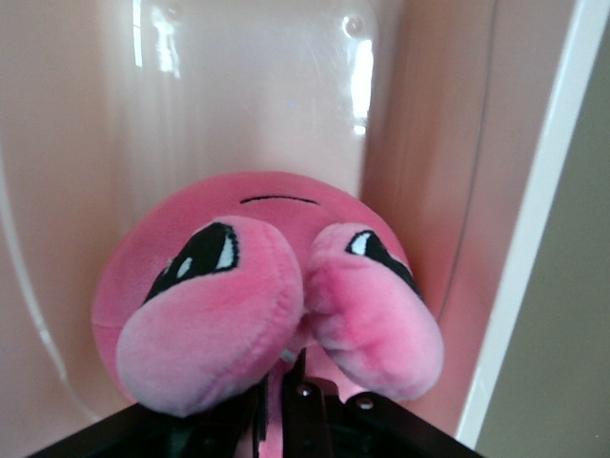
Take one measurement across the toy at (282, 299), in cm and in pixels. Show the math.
Physical size: about 13.1 cm
Endpoints: (110, 371), (401, 250)
Size in the image = sqrt((401 - 110)^2 + (371 - 250)^2) = 315 px
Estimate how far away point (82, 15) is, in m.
0.213
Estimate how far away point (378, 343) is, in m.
0.110
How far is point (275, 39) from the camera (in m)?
0.237
